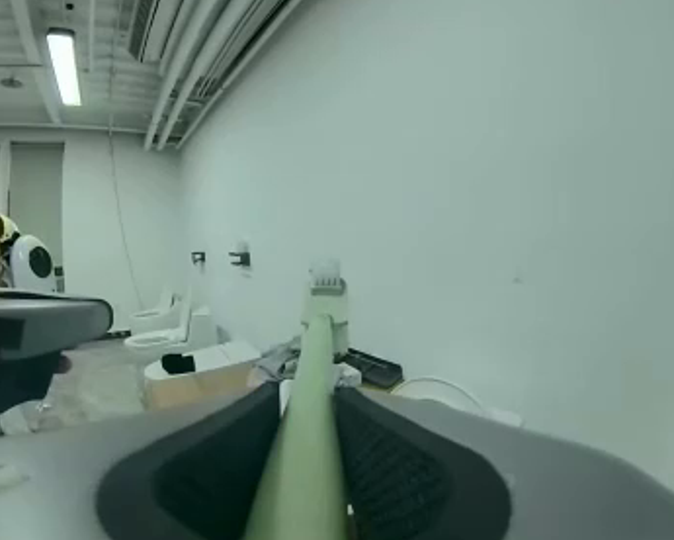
I'd like the distance from the camera to the point at (79, 392). No need to be exact.
1.9 meters.
Tell me how much more distant the point at (104, 16) is than the point at (200, 443). No need to be exact.
1.2 meters.
Going by depth from the camera, is the point at (370, 75) the nearer one relative to the point at (239, 118)? Write 1 for yes and 0 for no.
1
Distance between the point at (104, 16) and the point at (370, 75) please
No need to be exact.
2.0 meters.
In this picture, how far from the camera is the point at (206, 26)? No need to be exact.
1.4 meters.
How far does the point at (268, 300) lie from the point of view of this shot? No need to be exact.
1.8 meters.
Distance between the point at (79, 392) and the point at (200, 443) please
No need to be exact.
3.0 meters.
